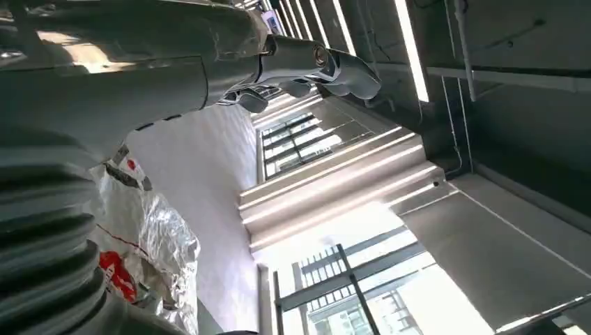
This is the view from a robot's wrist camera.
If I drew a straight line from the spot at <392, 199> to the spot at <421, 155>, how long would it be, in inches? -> around 27.6 inches
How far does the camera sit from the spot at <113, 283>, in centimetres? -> around 34.4 centimetres
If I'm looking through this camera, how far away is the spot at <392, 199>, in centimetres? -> around 357.3 centimetres
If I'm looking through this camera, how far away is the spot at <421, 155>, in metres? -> around 3.753 metres
